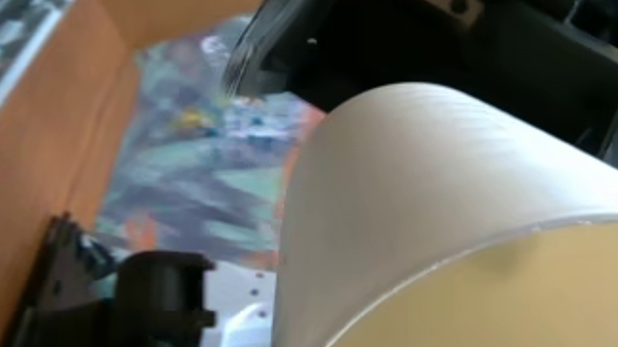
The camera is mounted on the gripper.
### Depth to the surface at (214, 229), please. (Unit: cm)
114.1 centimeters

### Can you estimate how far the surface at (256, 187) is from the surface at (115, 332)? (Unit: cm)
67.4 centimeters

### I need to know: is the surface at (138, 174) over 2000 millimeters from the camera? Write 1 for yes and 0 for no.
0

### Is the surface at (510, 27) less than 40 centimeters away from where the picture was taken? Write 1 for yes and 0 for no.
1

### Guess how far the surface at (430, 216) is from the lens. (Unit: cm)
9.3 centimeters

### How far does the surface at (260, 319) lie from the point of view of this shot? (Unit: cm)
44.6 centimeters

